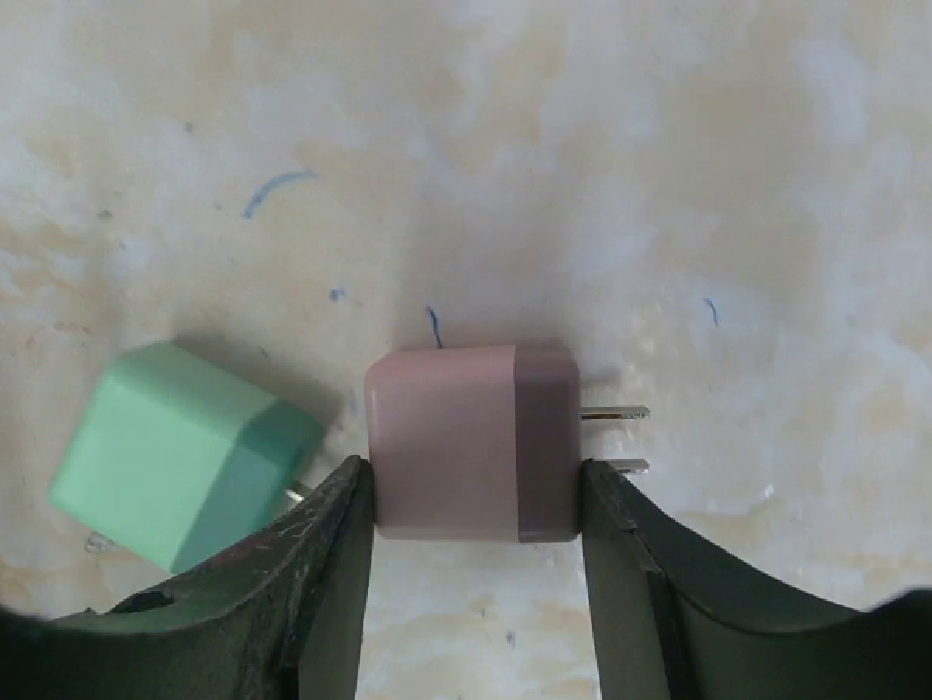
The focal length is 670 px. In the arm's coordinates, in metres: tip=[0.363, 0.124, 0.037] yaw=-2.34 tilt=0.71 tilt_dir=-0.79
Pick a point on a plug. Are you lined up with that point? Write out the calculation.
Plug: pixel (473, 410)
Where the gripper would land if it went straight down: (486, 469)
Gap right in the image ≈ -0.002 m
Gap up in the image ≈ 0.015 m
Image right, in the arm's axes = (cos(yaw), sin(yaw)) = (cos(-2.34), sin(-2.34)) = (-0.696, -0.718)
Image up, in the arm's axes = (-sin(yaw), cos(yaw)) = (0.718, -0.696)
Move = gap right · image right + gap up · image up = -0.002 · (-0.696, -0.718) + 0.015 · (0.718, -0.696) = (0.012, -0.009) m
Goal = tip + move = (0.363, 0.124) + (0.012, -0.009) = (0.375, 0.115) m
Distance to move = √(0.012² + (-0.009)²) = 0.015 m
Lined up (within 0.02 m)? 0.015 < 0.02, so yes
